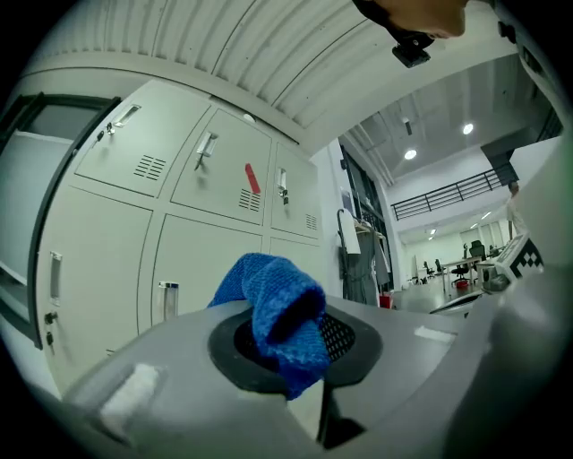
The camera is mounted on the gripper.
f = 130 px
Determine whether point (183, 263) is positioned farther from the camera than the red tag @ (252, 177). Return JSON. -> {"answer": false}
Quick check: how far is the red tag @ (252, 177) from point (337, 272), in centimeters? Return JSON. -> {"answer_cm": 134.7}
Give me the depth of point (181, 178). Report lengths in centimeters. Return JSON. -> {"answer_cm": 27.7}
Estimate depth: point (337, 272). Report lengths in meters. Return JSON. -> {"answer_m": 1.403}
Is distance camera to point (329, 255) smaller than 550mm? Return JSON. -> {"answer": false}
